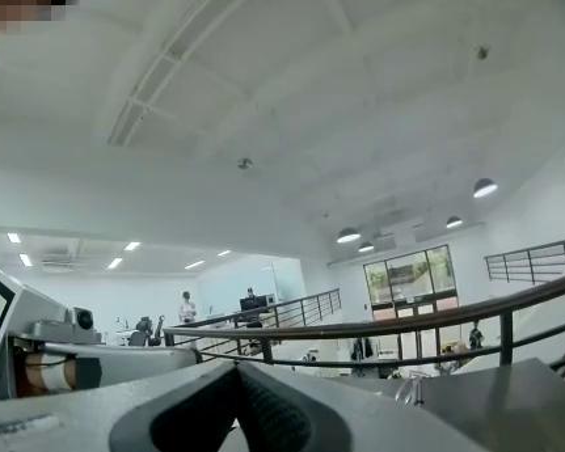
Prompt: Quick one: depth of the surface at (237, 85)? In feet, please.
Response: 6.8 feet.

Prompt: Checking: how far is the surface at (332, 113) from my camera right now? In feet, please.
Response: 9.3 feet.

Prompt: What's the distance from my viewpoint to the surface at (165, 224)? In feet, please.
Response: 7.5 feet.

